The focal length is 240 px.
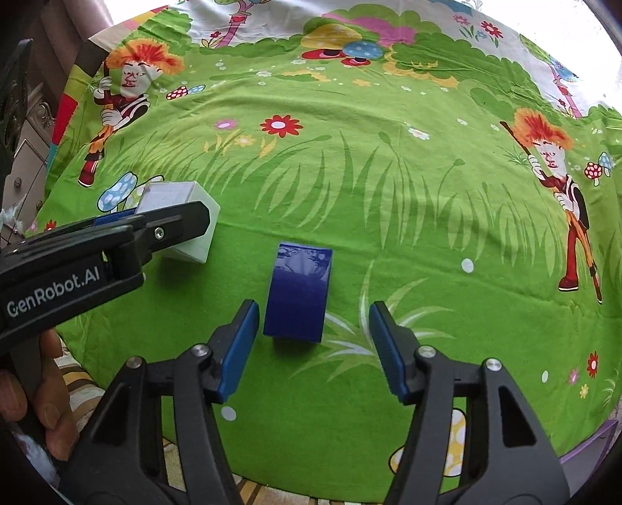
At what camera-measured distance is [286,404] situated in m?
0.109

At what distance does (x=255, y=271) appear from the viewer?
14.3cm

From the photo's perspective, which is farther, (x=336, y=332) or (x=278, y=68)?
(x=278, y=68)

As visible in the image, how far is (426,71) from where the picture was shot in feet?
0.782

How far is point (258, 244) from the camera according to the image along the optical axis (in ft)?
0.494

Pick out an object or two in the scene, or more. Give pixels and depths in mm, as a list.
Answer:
- white box (202, 246): 132 mm
- cloth (389, 194): 160 mm
- blue box (298, 291): 112 mm

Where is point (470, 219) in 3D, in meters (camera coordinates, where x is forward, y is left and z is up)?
(0.149, -0.114, 0.016)

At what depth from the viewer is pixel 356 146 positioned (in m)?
0.182

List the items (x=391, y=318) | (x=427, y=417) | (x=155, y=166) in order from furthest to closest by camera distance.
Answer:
(x=155, y=166), (x=391, y=318), (x=427, y=417)

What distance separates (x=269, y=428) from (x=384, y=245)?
0.430ft

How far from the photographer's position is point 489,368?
0.198ft

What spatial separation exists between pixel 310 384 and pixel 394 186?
0.140 m

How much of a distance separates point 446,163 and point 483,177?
0.129 feet

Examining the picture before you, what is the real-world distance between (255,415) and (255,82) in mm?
324

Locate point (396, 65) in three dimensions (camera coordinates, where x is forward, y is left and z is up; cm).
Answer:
(24.8, -11.2, 24.1)

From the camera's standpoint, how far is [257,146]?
18.7 cm

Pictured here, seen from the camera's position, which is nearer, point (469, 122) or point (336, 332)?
point (336, 332)

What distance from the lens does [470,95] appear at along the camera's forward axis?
0.715 feet
